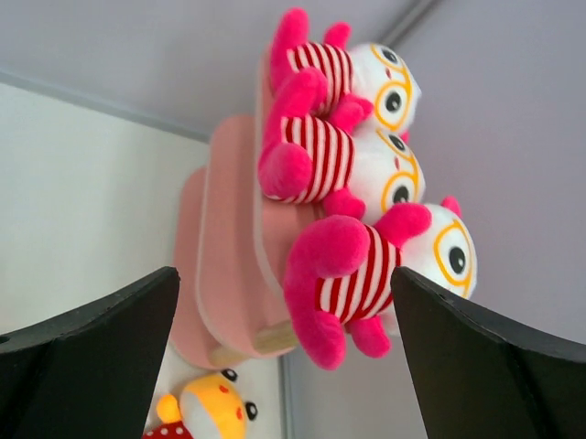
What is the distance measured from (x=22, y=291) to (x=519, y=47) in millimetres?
733

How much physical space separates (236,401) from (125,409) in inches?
18.61

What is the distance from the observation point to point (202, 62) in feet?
2.10

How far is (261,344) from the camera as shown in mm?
448

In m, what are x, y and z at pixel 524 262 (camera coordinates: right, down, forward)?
(0.254, 0.043, 0.391)

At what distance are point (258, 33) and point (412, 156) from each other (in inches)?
15.25

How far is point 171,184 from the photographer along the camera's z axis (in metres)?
0.70

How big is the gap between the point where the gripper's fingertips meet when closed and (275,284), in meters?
0.16

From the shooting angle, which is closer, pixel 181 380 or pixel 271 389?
pixel 181 380

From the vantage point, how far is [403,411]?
1.531ft

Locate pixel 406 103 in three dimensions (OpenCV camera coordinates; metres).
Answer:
(0.131, -0.137, 0.410)

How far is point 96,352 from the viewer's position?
8.5 cm

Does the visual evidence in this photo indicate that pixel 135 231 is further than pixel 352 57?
Yes

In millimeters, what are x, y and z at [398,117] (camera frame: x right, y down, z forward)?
(121, -121, 410)

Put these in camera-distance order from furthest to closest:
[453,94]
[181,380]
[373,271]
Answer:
[181,380], [453,94], [373,271]

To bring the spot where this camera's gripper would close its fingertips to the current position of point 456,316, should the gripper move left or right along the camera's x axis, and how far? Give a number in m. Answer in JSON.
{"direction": "right", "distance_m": 0.046}

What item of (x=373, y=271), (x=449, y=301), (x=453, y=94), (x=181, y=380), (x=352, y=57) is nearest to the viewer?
(x=449, y=301)

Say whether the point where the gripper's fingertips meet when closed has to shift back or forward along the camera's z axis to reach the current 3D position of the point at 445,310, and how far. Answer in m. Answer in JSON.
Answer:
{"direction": "back", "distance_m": 0.051}

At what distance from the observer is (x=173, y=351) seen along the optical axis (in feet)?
1.89

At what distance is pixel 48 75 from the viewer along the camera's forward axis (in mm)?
626

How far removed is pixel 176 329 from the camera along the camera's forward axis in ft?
1.88

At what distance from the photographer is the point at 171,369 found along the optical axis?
56.5 cm

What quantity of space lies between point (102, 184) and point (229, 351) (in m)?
0.36

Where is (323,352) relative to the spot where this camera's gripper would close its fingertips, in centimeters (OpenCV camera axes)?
(2.5, 7.2, 10.4)

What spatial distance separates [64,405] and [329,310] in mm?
208

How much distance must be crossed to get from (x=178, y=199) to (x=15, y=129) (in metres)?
0.28

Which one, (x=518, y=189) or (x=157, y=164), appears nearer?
(x=518, y=189)
